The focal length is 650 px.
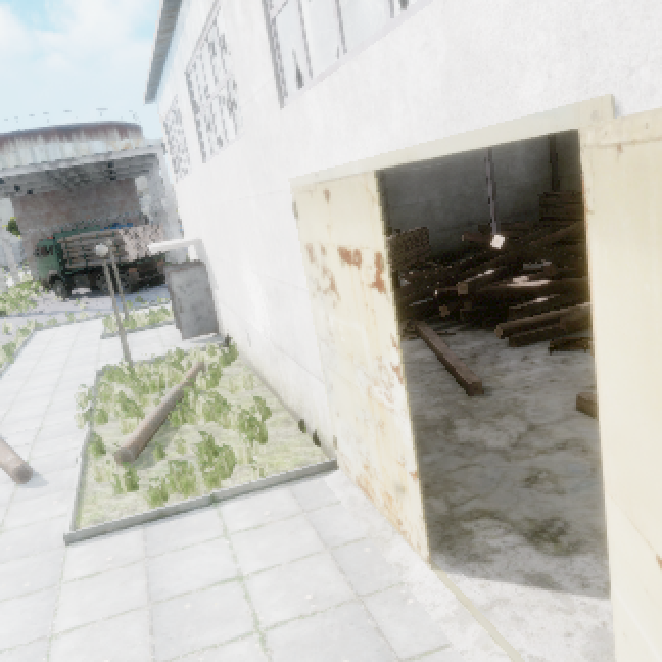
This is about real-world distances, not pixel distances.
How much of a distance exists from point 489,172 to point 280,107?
12.3 m

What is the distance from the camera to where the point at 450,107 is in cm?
428

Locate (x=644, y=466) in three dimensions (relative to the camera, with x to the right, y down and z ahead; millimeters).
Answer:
(1326, 582, 2821)

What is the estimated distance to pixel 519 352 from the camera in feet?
43.1

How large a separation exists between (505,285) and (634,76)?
12521 mm

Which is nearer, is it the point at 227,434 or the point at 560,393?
the point at 560,393

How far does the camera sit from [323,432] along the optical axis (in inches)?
383

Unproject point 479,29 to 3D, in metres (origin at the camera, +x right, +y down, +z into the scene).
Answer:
(0.83, -1.70, 3.81)

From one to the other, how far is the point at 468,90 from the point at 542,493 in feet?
16.8

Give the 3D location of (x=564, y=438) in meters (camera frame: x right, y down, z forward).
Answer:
(3.14, 1.46, 8.94)

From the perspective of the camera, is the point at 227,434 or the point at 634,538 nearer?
the point at 634,538

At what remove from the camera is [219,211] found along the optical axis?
14.8m

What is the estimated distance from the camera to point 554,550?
6.46m

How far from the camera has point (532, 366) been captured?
12144 millimetres

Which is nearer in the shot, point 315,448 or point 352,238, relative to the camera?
point 352,238

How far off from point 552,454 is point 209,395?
7.35 metres

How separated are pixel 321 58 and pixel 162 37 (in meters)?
10.6

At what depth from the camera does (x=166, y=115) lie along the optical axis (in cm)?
2132

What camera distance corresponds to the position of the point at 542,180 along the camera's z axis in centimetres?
2897

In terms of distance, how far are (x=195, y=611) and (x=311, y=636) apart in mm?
1355

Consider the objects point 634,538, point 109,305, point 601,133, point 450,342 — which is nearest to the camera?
point 601,133

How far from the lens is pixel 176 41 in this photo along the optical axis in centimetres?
1536

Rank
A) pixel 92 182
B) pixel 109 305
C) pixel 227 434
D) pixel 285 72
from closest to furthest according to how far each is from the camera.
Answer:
pixel 285 72, pixel 227 434, pixel 109 305, pixel 92 182
